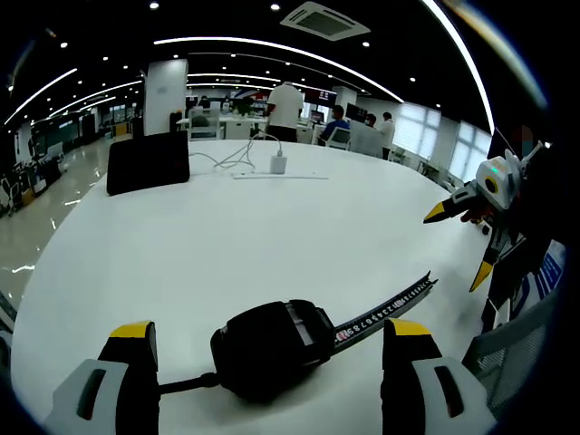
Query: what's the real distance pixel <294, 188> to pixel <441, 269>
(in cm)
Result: 38.5 centimeters
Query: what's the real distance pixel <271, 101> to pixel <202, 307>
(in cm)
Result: 293.8 centimeters
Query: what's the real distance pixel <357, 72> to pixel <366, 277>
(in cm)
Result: 550.4 centimeters
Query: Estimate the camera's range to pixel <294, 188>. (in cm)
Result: 45.6 centimeters
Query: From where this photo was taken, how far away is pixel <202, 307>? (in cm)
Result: 17.8 centimeters
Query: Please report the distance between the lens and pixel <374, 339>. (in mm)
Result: 167 millimeters
